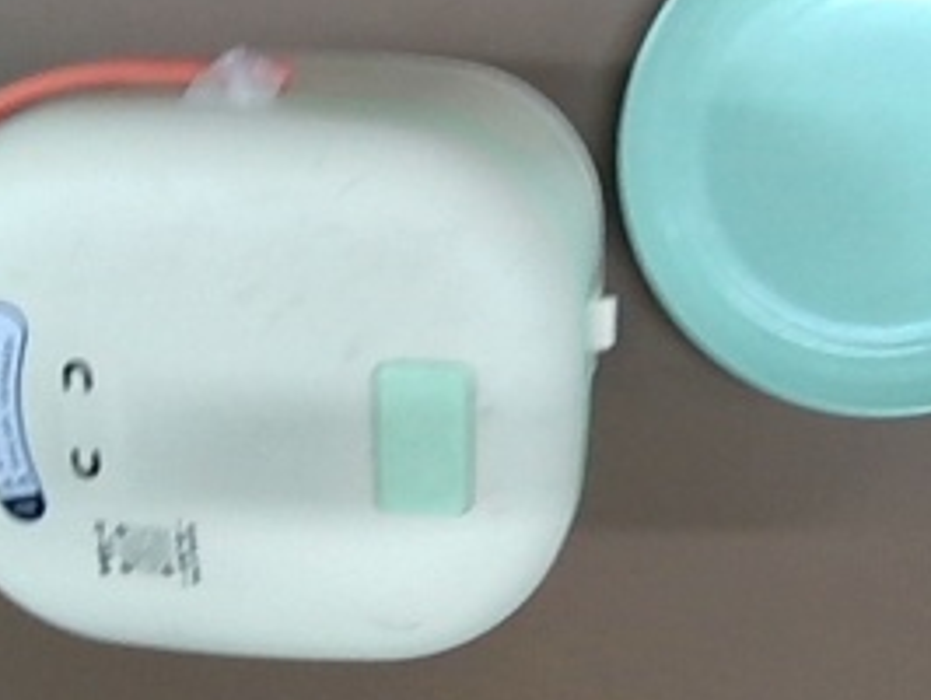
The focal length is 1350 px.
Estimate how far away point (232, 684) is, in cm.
61.4
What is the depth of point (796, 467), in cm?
55.9
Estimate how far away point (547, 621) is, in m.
0.592
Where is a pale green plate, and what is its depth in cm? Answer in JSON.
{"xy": [901, 134], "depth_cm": 50.2}
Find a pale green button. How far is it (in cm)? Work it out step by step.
Position in the image: (428, 397)
Endpoints: (376, 437), (474, 437)
Size in pixels = 474 - 376 = 98 px
True size: about 2.6 cm
Distance = focal length * true size / size in pixels = 1350 * 2.6 / 98 = 35.8 cm
